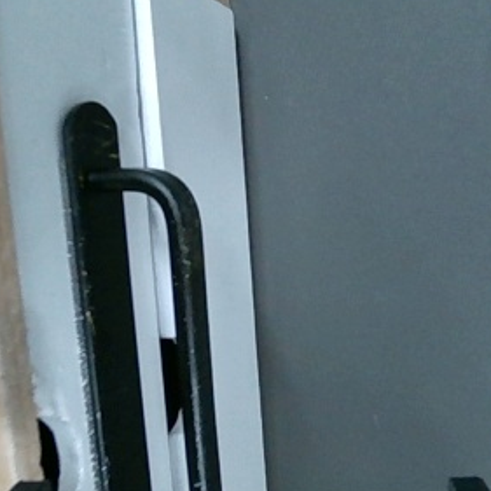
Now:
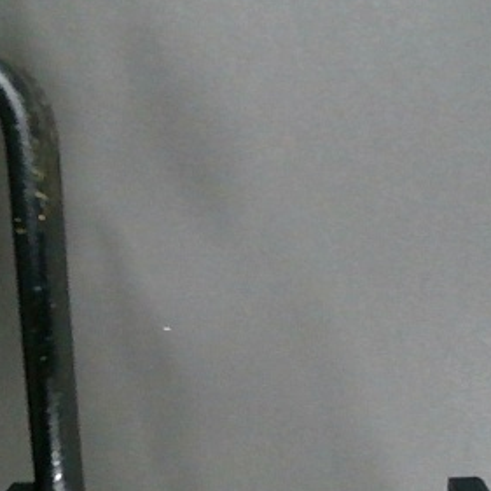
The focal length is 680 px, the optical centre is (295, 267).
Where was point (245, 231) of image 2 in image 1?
out of view
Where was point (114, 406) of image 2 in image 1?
out of view
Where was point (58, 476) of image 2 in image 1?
moved
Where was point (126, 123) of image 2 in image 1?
out of view
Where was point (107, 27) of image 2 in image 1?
out of view
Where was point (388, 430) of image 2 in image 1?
out of view
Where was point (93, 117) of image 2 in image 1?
out of view
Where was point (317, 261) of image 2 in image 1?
out of view
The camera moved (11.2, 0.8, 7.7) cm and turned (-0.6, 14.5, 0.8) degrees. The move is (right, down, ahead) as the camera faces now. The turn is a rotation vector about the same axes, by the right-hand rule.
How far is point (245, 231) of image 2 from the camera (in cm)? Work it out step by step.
Match in image 1: out of view, so can't triangulate
Estimated depth ≈ 28.4 cm
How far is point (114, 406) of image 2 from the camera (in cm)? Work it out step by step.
Match in image 1: out of view, so can't triangulate
Estimated depth ≈ 29.6 cm
